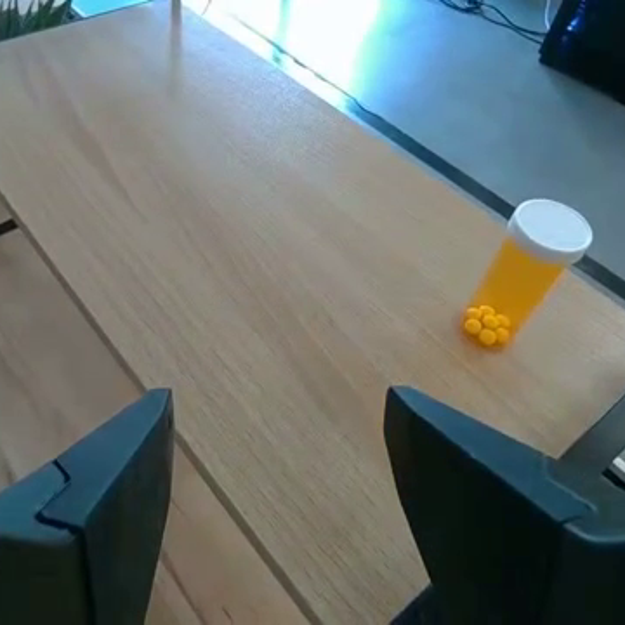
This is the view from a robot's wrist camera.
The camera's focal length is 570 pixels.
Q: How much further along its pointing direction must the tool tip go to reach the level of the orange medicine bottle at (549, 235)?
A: 9.2 centimetres
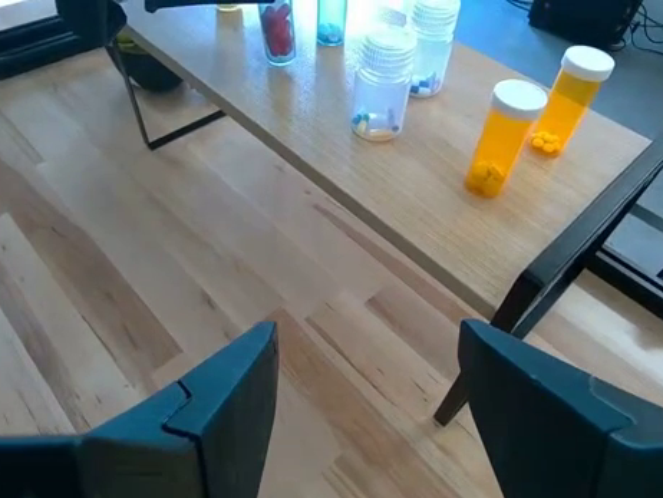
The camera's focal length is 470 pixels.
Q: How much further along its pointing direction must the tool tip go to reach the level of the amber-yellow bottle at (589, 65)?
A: 17.8 centimetres
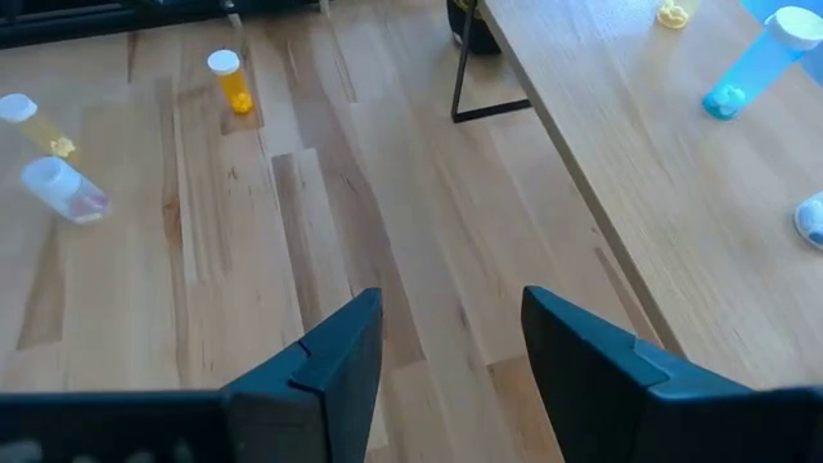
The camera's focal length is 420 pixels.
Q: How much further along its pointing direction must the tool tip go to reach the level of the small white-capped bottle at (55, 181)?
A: 21.4 centimetres
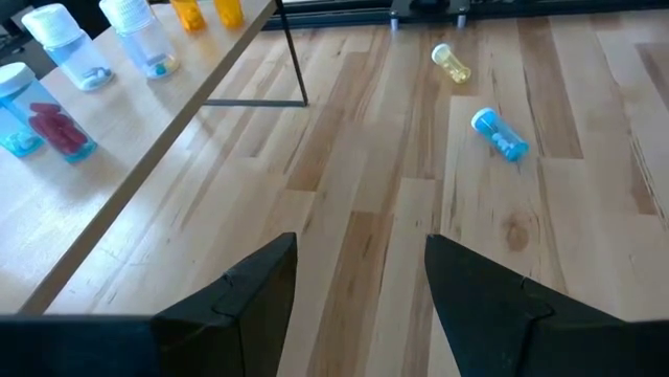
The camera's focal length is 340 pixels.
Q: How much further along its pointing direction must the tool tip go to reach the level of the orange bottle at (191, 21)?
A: 28.0 centimetres
